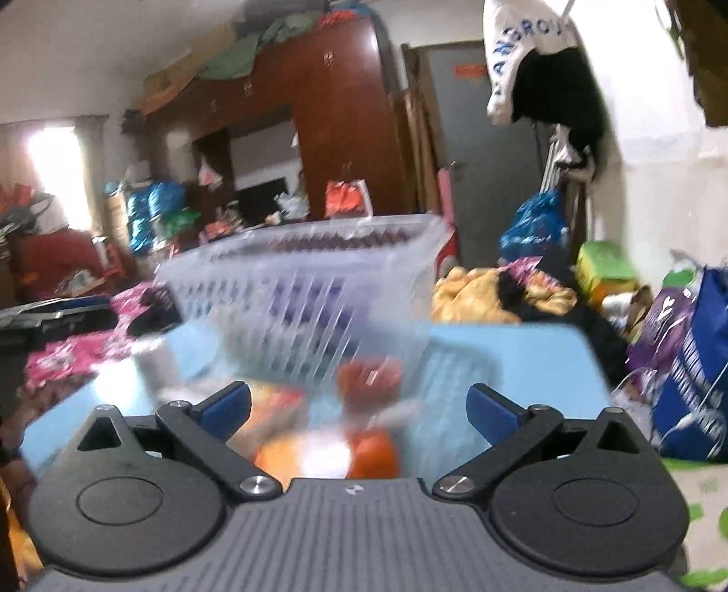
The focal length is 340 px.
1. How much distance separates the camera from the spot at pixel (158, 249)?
The depth is 2780 millimeters.
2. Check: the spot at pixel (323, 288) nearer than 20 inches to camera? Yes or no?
Yes
